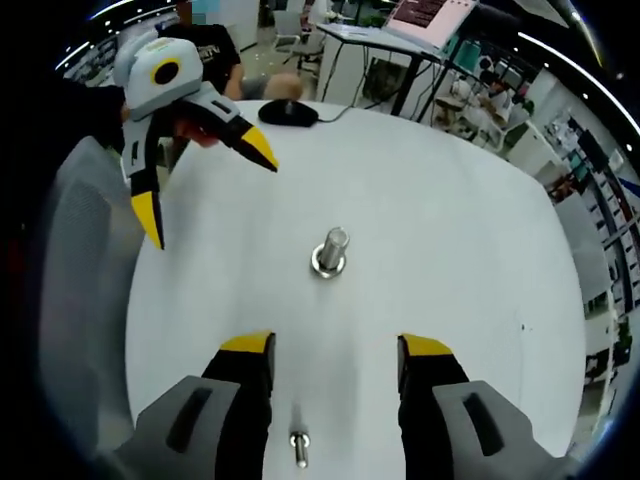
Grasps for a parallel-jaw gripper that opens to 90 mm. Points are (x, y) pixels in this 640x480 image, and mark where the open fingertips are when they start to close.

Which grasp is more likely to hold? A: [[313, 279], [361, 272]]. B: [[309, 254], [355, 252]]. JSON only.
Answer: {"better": "B", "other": "misses"}

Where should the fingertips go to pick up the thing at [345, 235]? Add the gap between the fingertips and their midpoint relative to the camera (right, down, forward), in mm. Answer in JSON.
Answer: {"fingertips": [[313, 241], [353, 258]], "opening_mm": 40, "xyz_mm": [5, 5, 198]}

